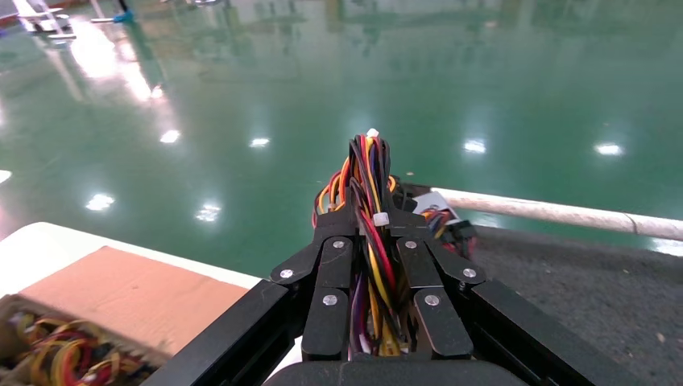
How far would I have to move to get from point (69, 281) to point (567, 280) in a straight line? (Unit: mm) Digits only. 698
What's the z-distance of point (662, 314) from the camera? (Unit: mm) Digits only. 424
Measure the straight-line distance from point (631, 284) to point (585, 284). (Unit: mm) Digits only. 57
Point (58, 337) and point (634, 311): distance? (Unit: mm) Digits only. 706
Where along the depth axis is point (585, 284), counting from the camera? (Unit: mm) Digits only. 463
